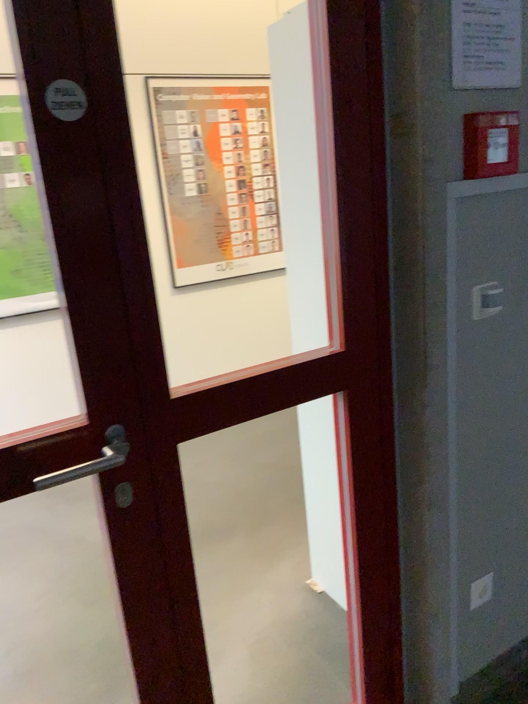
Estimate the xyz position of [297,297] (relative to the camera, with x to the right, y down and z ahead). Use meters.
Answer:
(0.11, -0.15, 1.85)

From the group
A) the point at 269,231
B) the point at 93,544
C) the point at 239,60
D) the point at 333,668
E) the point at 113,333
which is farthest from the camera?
the point at 269,231

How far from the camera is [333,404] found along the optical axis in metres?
1.32

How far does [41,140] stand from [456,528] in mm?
1314

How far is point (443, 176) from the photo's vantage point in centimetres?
124

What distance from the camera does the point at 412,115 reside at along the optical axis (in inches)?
46.2

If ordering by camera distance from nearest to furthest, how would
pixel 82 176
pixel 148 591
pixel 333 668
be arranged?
pixel 82 176, pixel 148 591, pixel 333 668

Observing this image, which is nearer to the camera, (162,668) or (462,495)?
(162,668)

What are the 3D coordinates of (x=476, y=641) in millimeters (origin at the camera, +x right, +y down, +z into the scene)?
(607, 845, 1672)

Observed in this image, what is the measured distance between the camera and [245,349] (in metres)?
4.36

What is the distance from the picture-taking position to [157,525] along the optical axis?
112 cm

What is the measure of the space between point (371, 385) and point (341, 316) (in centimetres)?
19

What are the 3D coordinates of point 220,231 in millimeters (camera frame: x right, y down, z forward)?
(-294, -778, 4031)

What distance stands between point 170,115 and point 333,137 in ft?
9.32

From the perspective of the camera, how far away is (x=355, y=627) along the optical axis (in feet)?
4.74

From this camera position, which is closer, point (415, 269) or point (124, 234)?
point (124, 234)

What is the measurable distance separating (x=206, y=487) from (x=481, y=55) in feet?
7.62

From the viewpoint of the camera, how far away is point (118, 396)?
1020mm

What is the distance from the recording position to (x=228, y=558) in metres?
2.40

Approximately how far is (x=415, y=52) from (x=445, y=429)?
0.82 metres

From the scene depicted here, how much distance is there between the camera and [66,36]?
2.86 ft

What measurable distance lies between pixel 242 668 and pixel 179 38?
3455mm

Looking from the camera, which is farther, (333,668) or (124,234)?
(333,668)
